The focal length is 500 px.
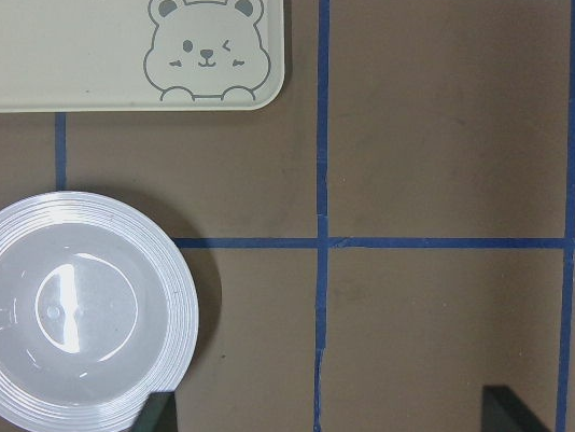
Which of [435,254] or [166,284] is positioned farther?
[435,254]

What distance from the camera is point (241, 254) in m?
0.476

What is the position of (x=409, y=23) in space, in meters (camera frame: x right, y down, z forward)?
(0.113, -0.179, 0.465)

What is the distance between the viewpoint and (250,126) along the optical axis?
18.42 inches

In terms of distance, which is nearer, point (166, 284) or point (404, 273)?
point (166, 284)

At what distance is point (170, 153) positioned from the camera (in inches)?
18.44

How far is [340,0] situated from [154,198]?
0.827ft

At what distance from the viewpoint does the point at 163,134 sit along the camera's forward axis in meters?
0.467

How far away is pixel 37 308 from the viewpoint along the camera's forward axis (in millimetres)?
465

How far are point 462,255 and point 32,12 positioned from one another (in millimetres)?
458

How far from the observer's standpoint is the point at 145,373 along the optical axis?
1.509 ft

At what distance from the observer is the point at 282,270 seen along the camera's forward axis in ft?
1.565

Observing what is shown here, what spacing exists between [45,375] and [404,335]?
0.339 meters

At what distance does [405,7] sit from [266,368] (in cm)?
36.5

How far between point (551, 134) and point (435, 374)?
0.255 metres

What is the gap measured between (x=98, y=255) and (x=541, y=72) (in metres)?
0.446

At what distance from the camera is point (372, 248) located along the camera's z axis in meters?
0.477

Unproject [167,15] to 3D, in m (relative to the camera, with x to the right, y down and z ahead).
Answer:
(-0.109, -0.183, 0.458)

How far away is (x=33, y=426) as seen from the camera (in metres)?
0.450

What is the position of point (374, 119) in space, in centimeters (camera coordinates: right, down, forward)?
(8.1, -9.1, 47.0)
